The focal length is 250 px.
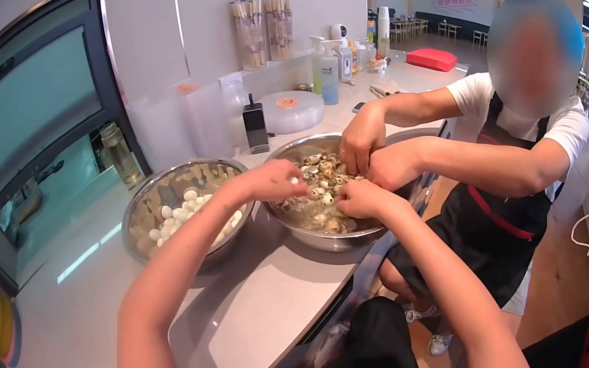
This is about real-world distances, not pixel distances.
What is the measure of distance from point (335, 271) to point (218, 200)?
0.221 meters

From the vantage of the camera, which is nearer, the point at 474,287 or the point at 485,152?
the point at 474,287

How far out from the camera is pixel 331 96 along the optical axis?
2.884 feet

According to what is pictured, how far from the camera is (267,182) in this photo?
0.319 metres

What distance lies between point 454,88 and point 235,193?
2.023 feet

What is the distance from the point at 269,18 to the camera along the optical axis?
70.7 cm

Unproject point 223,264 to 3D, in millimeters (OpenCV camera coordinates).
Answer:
(-126, 140, 404)

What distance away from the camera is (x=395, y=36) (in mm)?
6004

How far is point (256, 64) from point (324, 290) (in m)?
0.672

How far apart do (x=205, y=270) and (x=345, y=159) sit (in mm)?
335

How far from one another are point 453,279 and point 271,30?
861 millimetres

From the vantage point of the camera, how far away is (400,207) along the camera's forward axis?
0.303m

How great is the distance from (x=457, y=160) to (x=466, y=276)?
183 mm

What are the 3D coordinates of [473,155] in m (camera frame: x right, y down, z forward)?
(0.274, -0.042, 0.306)

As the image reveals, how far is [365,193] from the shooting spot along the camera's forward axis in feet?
1.113

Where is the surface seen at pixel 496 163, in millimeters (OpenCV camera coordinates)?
(312, -28, 290)

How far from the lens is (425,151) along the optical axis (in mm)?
342

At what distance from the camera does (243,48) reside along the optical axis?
680 mm

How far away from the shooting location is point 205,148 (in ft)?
1.999
